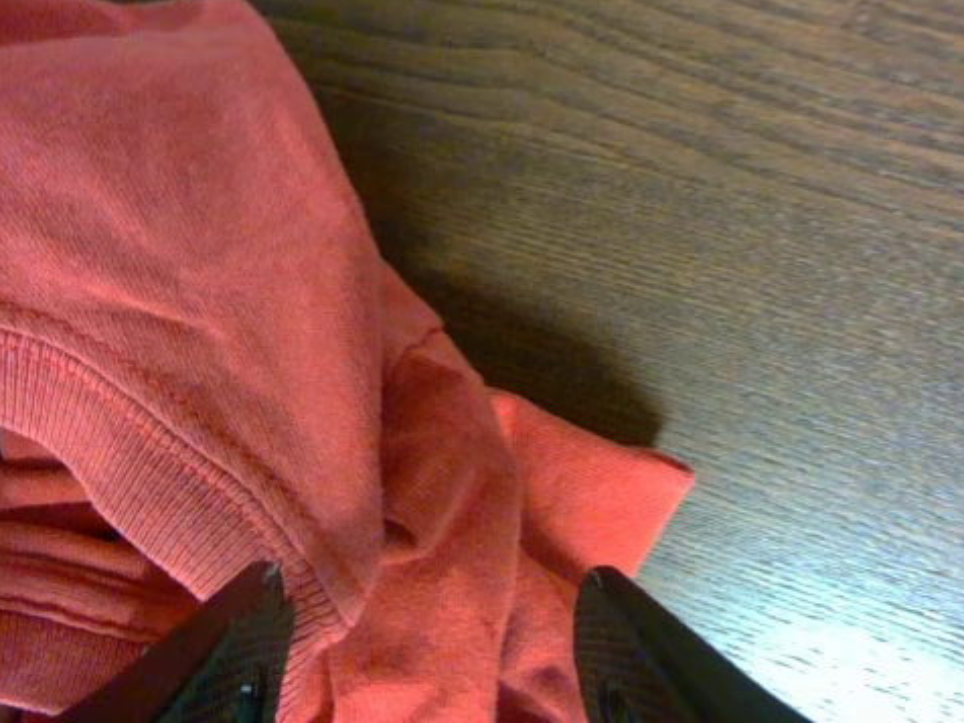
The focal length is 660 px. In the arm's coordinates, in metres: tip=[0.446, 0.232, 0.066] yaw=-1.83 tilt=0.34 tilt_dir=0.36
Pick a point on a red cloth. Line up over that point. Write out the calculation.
Red cloth: at (92, 278)
Spot straight below the gripper: (447, 553)
Gap right in the image ≈ -0.051 m
Gap up in the image ≈ 0.045 m
Image right, in the arm's axes = (cos(yaw), sin(yaw)) = (cos(-1.83), sin(-1.83)) = (-0.256, -0.967)
Image up, in the arm's axes = (-sin(yaw), cos(yaw)) = (0.967, -0.256)
Move = gap right · image right + gap up · image up = -0.051 · (-0.256, -0.967) + 0.045 · (0.967, -0.256) = (0.057, 0.038) m
New position = tip + move = (0.446, 0.232) + (0.057, 0.038) = (0.503, 0.270) m
Distance to move = √(0.057² + 0.038²) = 0.069 m
Lined up to begin with (within 0.02 m)? 0.069 ≥ 0.02, so no
